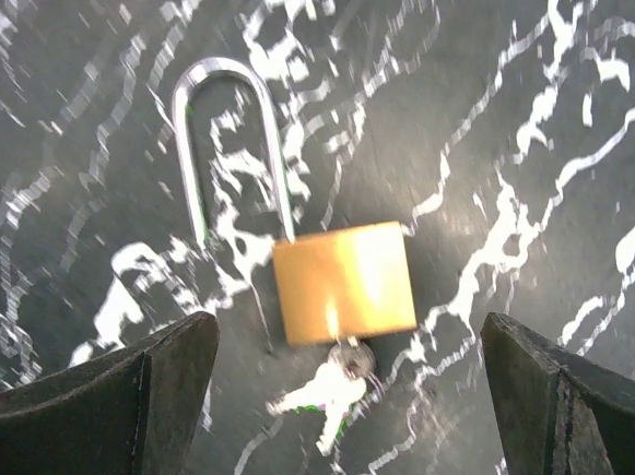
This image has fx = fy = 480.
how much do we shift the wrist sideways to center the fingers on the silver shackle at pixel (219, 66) 5.7 centimetres to the left.
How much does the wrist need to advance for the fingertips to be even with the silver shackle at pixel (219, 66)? 11.8 centimetres.
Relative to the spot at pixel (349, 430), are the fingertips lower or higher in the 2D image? Higher.
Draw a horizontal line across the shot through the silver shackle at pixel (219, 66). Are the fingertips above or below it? Below.
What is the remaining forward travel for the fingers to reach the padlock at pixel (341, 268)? 4.5 centimetres.
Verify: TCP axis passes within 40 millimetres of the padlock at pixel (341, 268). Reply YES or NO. YES.
